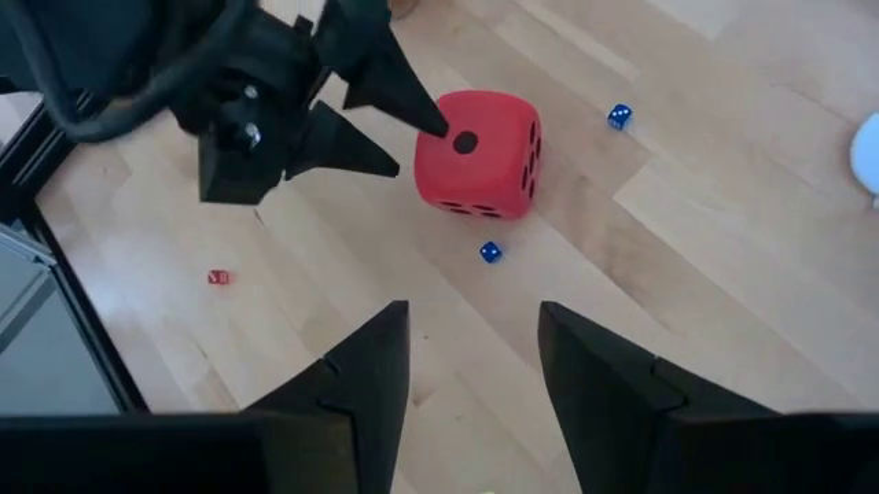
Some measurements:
**If an outpainting tool extended the scene outward past the red die located at (x=477, y=166), away from the small blue die located at (x=621, y=114), which border would grow, right or left?**
left

**Dragging a cursor across the photo from the left edge to the right edge, which would it pass first, the red die located at (x=477, y=166) or the small blue die located at (x=621, y=114)?**
the red die

